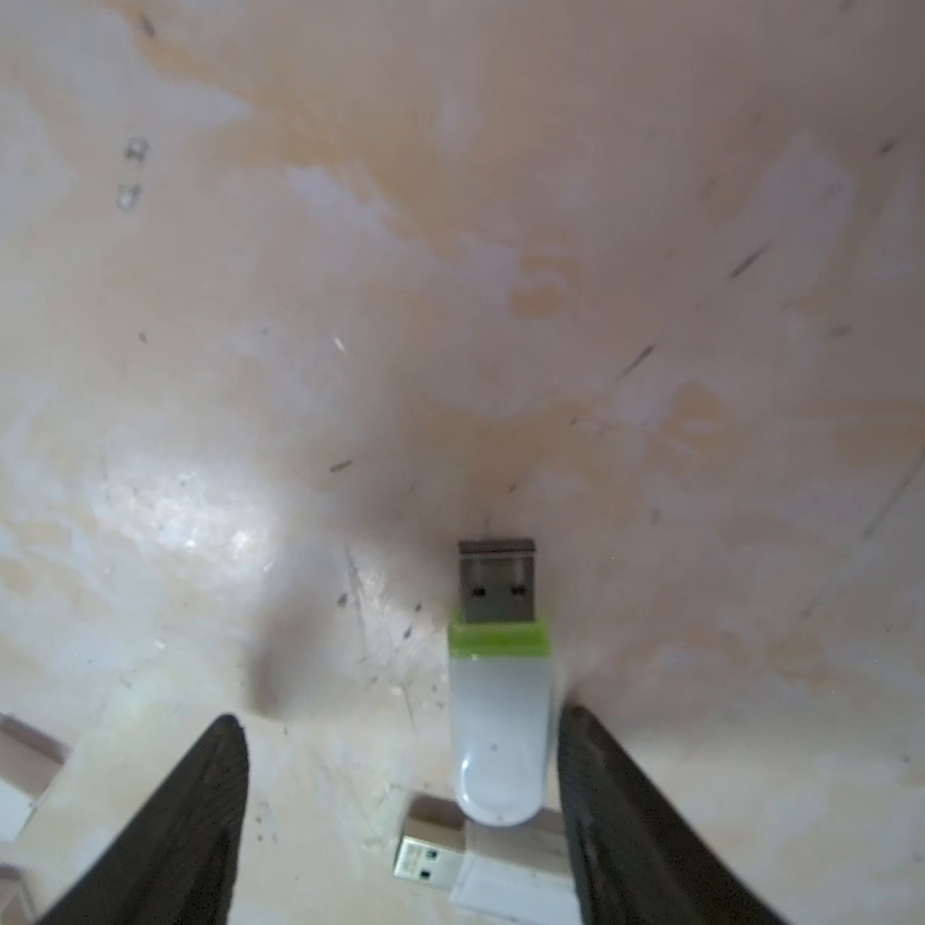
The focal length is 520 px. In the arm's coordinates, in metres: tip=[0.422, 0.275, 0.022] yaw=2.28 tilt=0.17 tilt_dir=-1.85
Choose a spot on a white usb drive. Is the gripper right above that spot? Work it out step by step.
White usb drive: pixel (500, 720)
Spot straight below the gripper: (405, 720)
Offset right in the picture: about 0.017 m
Offset up in the picture: about 0.008 m
Picture right, in the arm's axes = (cos(yaw), sin(yaw)) = (cos(2.28), sin(2.28)) = (-0.651, 0.759)
Picture up, in the arm's axes = (-sin(yaw), cos(yaw)) = (-0.759, -0.651)
Move = offset right * picture right + offset up * picture up = 0.017 * (-0.651, 0.759) + 0.008 * (-0.759, -0.651) = (-0.017, 0.008) m
New position = tip + move = (0.422, 0.275) + (-0.017, 0.008) = (0.405, 0.283) m
Length of the move = sqrt((-0.017)^2 + 0.008^2) = 0.019 m
Lined up (within 0.02 m)? 0.019 < 0.02, so yes
